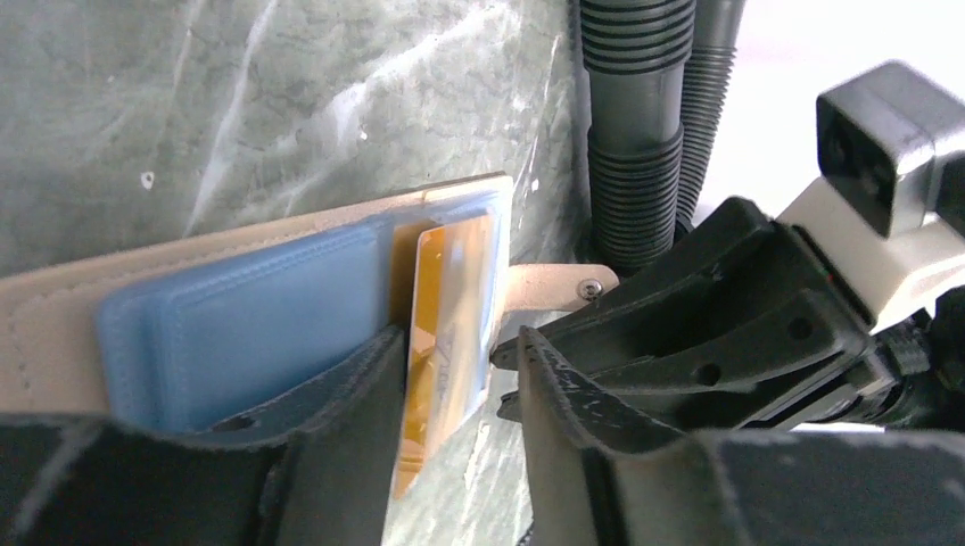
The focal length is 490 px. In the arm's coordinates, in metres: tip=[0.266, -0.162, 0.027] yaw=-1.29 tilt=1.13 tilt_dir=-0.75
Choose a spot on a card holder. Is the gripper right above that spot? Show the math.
Card holder: pixel (219, 332)
Where the gripper would land: (430, 324)
Gap right in the picture ≈ -0.064 m
Gap up in the picture ≈ 0.029 m
Picture right, in the arm's axes = (cos(yaw), sin(yaw)) = (cos(-1.29), sin(-1.29)) = (0.277, -0.961)
Picture up, in the arm's axes = (-sin(yaw), cos(yaw)) = (0.961, 0.277)
Move = gap right * picture right + gap up * picture up = -0.064 * (0.277, -0.961) + 0.029 * (0.961, 0.277) = (0.010, 0.070) m
Target = tip + move = (0.266, -0.162) + (0.010, 0.070) = (0.276, -0.092) m
Distance to move = sqrt(0.010^2 + 0.070^2) = 0.071 m
Lined up (within 0.02 m)? 0.071 >= 0.02, so no
